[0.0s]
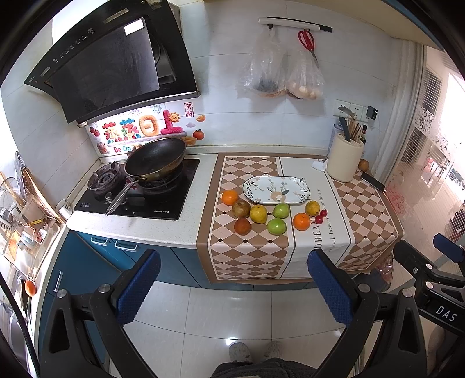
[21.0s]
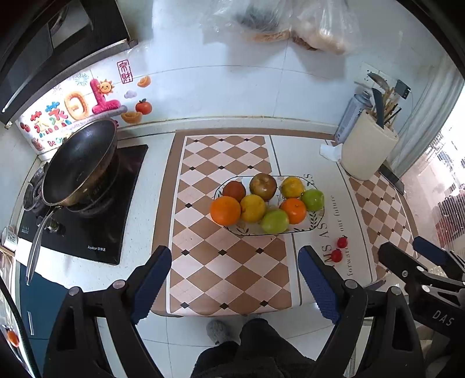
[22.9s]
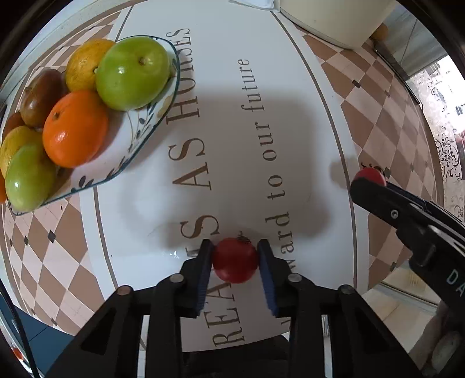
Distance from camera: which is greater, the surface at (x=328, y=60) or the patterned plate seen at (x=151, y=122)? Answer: The surface at (x=328, y=60)
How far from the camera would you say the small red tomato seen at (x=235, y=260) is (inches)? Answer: About 4.3 inches
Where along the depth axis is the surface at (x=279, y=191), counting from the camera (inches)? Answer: About 5.4 inches
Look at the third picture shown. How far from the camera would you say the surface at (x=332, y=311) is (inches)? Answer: About 2.4 inches
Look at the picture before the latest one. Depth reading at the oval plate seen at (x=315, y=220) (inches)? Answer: About 16.0 inches
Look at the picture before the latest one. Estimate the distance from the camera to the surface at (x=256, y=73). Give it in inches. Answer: About 17.0 inches
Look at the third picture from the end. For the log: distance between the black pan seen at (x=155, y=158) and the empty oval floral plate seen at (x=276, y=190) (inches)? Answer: About 24.0 inches
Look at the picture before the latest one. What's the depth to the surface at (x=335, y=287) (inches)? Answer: About 2.6 inches
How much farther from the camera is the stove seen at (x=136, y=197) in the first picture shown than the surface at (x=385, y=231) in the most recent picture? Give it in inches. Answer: 23.9 inches
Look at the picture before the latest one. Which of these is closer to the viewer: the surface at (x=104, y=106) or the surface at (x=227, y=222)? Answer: The surface at (x=227, y=222)
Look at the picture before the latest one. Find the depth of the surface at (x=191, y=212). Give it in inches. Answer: About 17.1 inches
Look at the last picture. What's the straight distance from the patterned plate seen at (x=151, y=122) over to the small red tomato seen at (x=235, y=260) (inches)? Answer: About 4.3 inches
